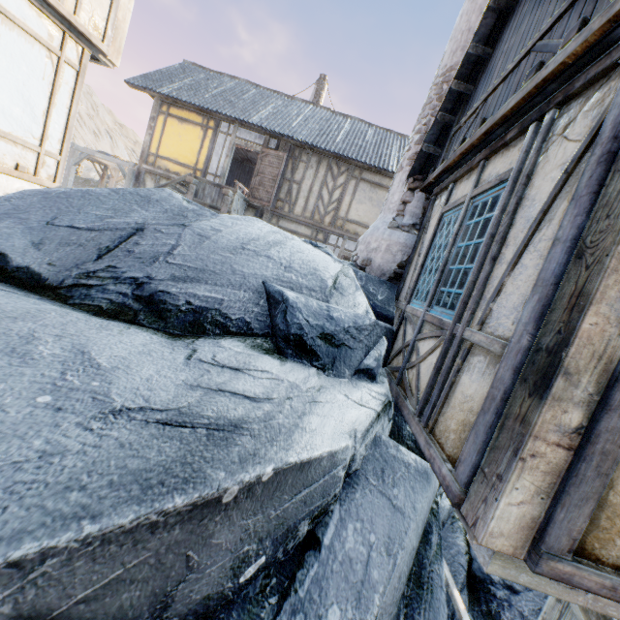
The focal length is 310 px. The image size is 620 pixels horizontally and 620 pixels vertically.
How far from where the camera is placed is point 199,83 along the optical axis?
46.0 ft

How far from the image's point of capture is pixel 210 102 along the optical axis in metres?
12.9

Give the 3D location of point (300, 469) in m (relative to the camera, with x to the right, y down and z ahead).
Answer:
(-0.06, 1.03, 2.01)

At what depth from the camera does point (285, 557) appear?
8.00ft

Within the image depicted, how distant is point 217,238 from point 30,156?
17.1 ft

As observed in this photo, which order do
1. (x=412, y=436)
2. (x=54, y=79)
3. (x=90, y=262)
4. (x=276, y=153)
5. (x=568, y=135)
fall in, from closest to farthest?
(x=568, y=135) < (x=90, y=262) < (x=412, y=436) < (x=54, y=79) < (x=276, y=153)

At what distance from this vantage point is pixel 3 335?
1.87m

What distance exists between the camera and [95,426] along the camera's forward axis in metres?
1.55

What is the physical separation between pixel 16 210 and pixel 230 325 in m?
2.52

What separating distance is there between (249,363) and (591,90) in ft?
10.4

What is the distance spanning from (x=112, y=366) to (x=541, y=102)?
3.83m

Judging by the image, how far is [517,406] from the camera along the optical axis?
176cm

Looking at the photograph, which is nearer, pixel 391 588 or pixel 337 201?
pixel 391 588

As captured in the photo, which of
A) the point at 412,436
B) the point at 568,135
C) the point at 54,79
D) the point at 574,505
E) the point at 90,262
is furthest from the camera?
the point at 54,79

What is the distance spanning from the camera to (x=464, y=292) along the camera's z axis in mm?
2801

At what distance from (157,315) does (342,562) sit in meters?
2.70

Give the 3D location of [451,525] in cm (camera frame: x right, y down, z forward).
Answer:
(224, 341, 490)

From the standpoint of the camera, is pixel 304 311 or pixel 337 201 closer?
pixel 304 311

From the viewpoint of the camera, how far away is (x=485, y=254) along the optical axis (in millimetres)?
2693

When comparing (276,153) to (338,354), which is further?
(276,153)

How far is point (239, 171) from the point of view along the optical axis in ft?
61.5

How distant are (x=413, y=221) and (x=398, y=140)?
11650mm

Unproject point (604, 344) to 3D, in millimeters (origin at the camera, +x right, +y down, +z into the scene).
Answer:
(1465, 171, 1540)
